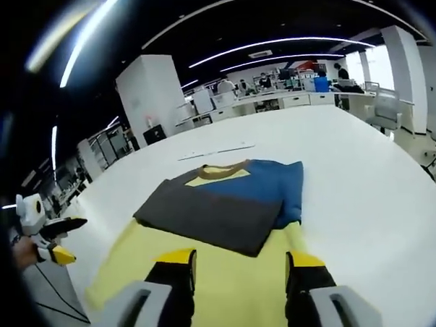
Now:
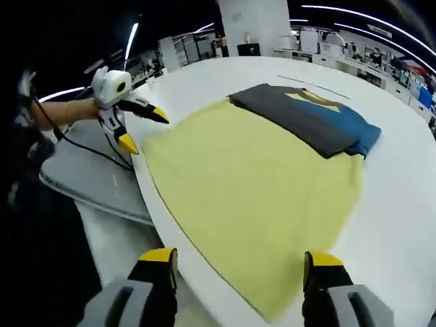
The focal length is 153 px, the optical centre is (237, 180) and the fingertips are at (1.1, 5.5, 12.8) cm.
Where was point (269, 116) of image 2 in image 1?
[175, 230]
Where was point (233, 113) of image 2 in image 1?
[144, 236]
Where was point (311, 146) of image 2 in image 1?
[232, 249]
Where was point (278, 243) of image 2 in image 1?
out of view
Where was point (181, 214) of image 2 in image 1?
out of view
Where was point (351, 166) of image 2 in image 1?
[287, 242]
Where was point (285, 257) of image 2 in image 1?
out of view
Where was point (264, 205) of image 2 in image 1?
out of view
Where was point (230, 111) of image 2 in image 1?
[140, 233]
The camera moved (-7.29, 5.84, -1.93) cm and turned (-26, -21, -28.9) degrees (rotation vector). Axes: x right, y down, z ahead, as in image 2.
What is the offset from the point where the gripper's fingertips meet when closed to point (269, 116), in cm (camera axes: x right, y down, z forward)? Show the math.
Match in image 1: (175, 230)
Lens distortion: too large to triangulate
Depth ≈ 26.6 cm
Right of the camera ≈ 5.9 cm
Down from the camera ≈ -11.9 cm
From the fingertips = (right, down, depth) − fingertips = (5.9, -11.9, 26.6) − (1.1, 5.5, 12.8) = (4.8, -17.4, 13.8) cm
Between the fingers? no
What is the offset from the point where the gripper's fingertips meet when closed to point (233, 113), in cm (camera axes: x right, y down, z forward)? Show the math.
Match in image 1: (144, 236)
Lens distortion: too large to triangulate
Depth ≈ 28.8 cm
Right of the camera ≈ -0.9 cm
Down from the camera ≈ -13.4 cm
From the fingertips = (right, down, depth) − fingertips = (-0.9, -13.4, 28.8) − (1.1, 5.5, 12.8) = (-2.0, -18.9, 16.0) cm
Between the fingers? no
